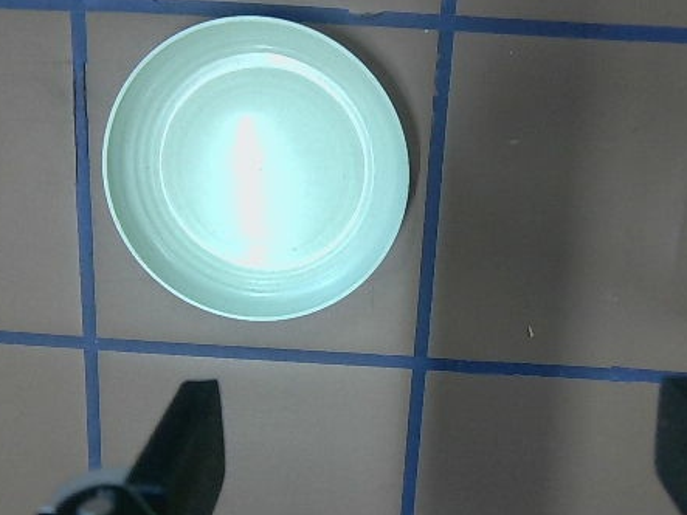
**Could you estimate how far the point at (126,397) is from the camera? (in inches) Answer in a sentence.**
The camera sees the point at (126,397) at a depth of 21 inches.

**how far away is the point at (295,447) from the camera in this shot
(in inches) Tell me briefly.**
The point at (295,447) sits 21 inches from the camera.

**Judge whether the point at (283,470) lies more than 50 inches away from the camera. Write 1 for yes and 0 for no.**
0

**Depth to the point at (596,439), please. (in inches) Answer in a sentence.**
Measured from the camera, the point at (596,439) is 20 inches away.

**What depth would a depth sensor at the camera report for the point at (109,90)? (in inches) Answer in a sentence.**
The range from the camera to the point at (109,90) is 19 inches.

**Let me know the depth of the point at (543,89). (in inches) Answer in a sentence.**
The picture puts the point at (543,89) at a depth of 18 inches.

